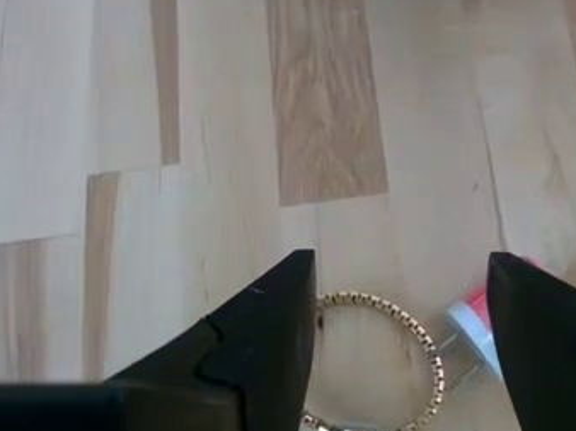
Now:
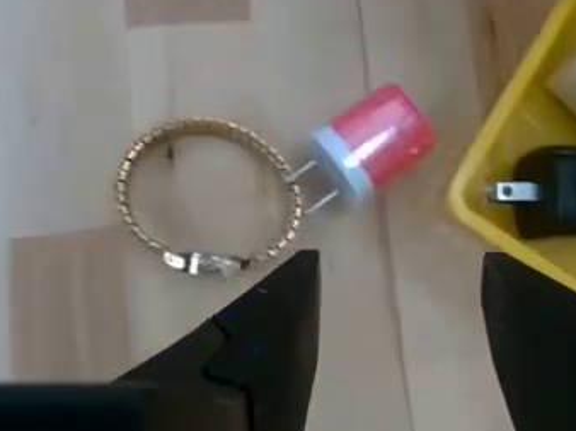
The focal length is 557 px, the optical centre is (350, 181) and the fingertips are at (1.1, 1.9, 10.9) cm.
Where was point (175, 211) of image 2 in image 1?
[327, 382]
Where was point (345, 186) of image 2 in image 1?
[483, 361]
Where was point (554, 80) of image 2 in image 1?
out of view
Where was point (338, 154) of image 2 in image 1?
[473, 329]
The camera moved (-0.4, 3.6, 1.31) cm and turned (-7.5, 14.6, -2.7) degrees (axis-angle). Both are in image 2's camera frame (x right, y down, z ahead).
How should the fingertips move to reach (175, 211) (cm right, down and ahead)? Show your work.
In image 1: (327, 382)
Lens distortion: small
Corrected for the turn = (327, 382) rotated by (7.5, -14.6, 2.7) degrees = (176, 305)
Disparity in y = 305 − 211 = 94 px
Pixels from centre = 305 − 181 = 124 px
Depth = (focal length × move down − pixels from centre × move ahead) / disparity = (557 × 3.6 − 124 × 1.31) / 94 = (2005.2 − 162.44) / 94 = 1842.76 / 94 = 19.6 cm
Right of the camera = (x − centre x) × depth / focal length = (175 − 350) × 19.6 / 557 = -6.2 cm
Down from the camera = (y − centre y) × depth / focal length = (211 − 181) × 19.6 / 557 = 1.1 cm
Offset = (right, down, depth) − fingertips = (-6.2, 1.1, 19.6) − (1.1, 1.9, 10.9) = (-7.3, -0.8, 8.7) cm
Between the fingers? no
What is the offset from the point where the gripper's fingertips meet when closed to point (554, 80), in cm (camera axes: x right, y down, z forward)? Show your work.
In image 1: out of view, so can't triangulate
Depth by eye ≈ 21.5 cm
Right of the camera = (x − centre x) × depth / focal length = (554 − 350) × 21.5 / 557 = 7.9 cm
Down from the camera = (y − centre y) × depth / focal length = (80 − 181) × 21.5 / 557 = -3.9 cm
Offset = (right, down, depth) − fingertips = (7.9, -3.9, 21.5) − (1.1, 1.9, 10.9) = (6.8, -5.8, 10.6) cm
Between the fingers? no
